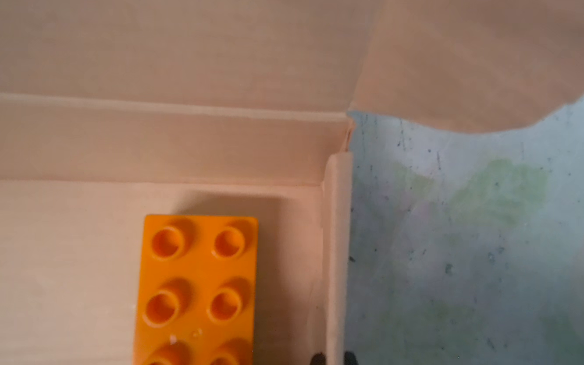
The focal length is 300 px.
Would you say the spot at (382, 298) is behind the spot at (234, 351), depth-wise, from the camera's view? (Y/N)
Y
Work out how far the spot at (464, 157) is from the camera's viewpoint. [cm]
The camera is 13.0cm from the spot at (464, 157).
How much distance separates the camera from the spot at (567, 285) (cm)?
It's roughly 11.4cm from the lens.
